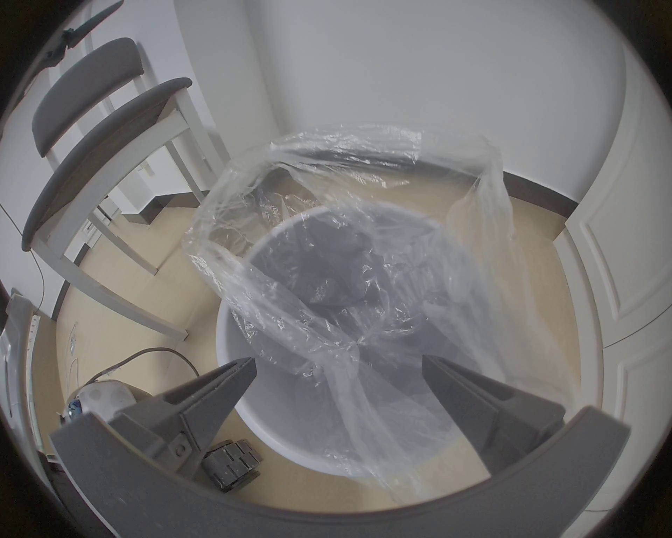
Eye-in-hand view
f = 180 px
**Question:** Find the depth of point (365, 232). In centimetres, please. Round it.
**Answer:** 19 cm

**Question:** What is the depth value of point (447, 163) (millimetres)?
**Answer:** 528 mm

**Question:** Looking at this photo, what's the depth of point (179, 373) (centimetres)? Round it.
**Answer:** 33 cm

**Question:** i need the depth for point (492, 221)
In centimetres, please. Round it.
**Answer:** 45 cm

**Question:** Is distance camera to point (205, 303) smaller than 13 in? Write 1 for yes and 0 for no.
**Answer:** 0

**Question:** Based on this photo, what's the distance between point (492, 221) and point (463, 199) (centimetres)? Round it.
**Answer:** 12 cm

